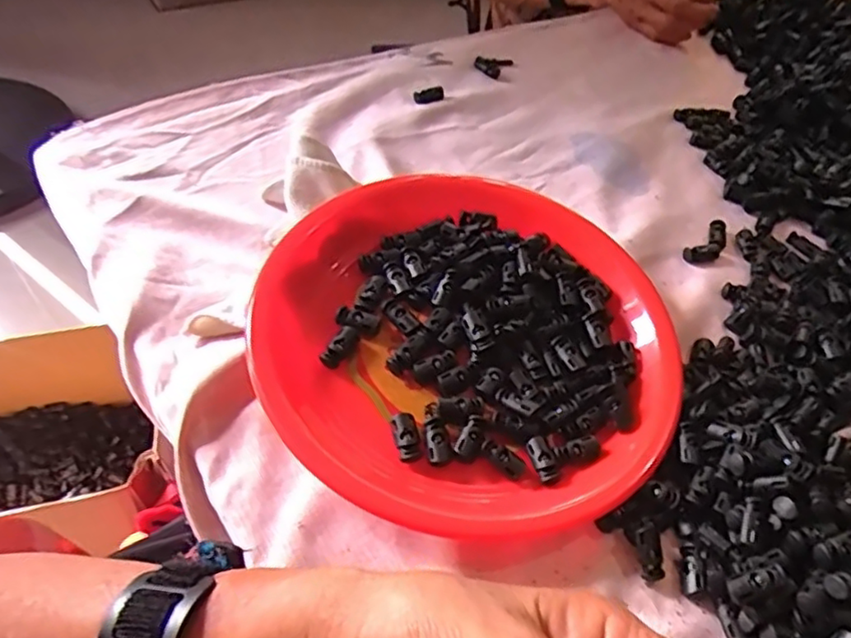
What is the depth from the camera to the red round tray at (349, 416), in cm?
39.0
